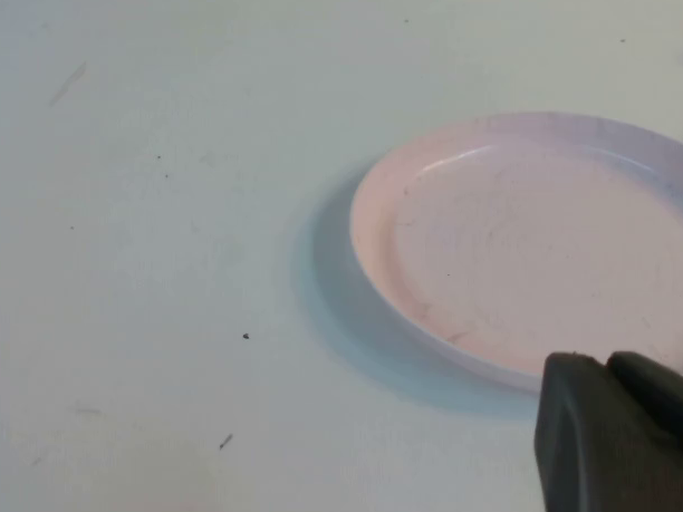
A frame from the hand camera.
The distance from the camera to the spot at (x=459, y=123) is 0.382 meters.
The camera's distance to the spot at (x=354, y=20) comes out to 0.531 meters.
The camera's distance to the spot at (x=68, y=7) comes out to 0.556 meters.
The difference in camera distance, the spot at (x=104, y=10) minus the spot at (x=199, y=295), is 0.239 meters.
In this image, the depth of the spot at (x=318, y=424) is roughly 0.258 meters.
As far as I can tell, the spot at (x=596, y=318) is 0.291 meters from the camera.
